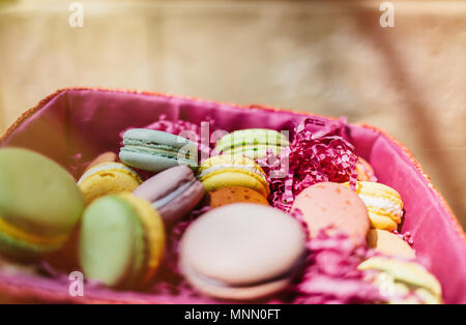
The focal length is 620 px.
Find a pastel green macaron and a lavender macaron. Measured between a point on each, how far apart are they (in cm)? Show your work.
Pastel green macaron: at (121, 241), depth: about 26.3 cm
Lavender macaron: at (172, 193), depth: about 29.5 cm
Gap across the image: about 2.7 cm
Depth gap = 29.5 - 26.3 = 3.2 cm
Straight-line distance = sqrt(gap across the image^2 + depth gap^2) = sqrt(2.7^2 + 3.2^2) = 4.2 cm
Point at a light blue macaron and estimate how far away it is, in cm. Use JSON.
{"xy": [156, 150], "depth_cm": 32.3}
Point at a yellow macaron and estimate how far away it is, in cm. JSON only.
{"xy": [403, 281], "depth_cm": 28.5}
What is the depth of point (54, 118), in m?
0.378
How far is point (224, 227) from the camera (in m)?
0.277
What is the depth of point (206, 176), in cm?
33.1
